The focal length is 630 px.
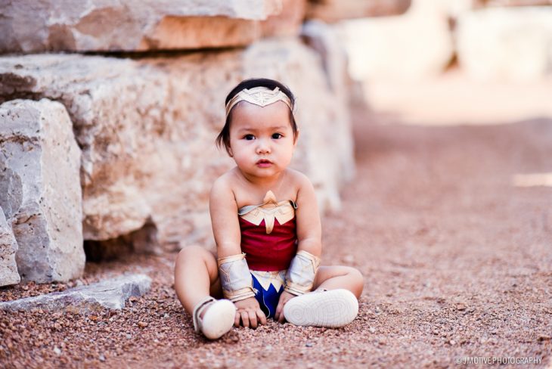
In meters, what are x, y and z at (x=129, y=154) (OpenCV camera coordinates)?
(-0.74, -0.15, 3.19)

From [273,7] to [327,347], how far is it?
2.04 m

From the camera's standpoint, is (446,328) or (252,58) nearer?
(446,328)

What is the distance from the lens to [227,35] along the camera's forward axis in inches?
142

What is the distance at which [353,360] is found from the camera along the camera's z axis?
2.04m

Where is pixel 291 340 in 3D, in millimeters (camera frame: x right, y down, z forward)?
(55, 550, 2211)

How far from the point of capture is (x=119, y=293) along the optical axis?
257 centimetres

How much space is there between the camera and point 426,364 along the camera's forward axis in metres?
2.01

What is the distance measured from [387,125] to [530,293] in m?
5.91

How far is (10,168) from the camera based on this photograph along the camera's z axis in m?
2.59

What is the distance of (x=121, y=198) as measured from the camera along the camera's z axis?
125 inches

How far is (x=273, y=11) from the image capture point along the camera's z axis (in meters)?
3.49

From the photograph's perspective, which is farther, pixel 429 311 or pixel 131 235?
pixel 131 235

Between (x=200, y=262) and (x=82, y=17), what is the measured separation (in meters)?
1.48

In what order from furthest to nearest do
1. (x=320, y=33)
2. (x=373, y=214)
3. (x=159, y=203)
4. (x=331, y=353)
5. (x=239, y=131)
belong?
(x=320, y=33), (x=373, y=214), (x=159, y=203), (x=239, y=131), (x=331, y=353)

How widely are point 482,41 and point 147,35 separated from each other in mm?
10056

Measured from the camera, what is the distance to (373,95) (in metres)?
11.2

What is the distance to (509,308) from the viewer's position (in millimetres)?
2555

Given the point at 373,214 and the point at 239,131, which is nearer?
the point at 239,131

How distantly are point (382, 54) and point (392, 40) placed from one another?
1.15ft

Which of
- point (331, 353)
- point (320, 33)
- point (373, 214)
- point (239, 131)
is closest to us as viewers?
point (331, 353)

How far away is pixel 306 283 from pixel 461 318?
63 cm

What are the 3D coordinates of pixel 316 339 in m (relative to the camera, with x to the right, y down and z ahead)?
(0.14, 0.55, 2.24)
